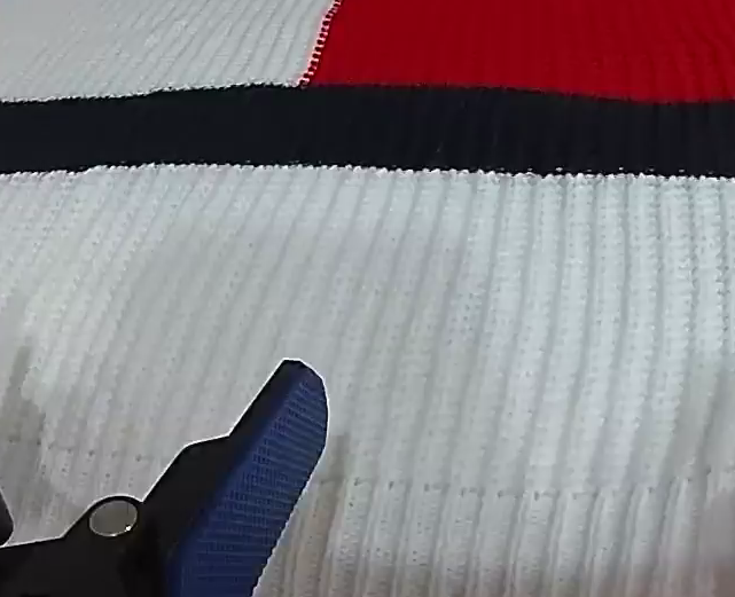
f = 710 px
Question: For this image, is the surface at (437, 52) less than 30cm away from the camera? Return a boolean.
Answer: True

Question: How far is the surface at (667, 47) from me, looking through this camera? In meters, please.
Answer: Approximately 0.221m

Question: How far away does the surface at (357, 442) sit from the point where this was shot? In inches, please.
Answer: Approximately 5.9in

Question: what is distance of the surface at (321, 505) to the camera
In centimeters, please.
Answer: Approximately 14.1cm

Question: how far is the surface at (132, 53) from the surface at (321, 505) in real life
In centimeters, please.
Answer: Approximately 21.4cm

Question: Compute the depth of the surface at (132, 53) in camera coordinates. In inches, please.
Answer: Approximately 10.9in

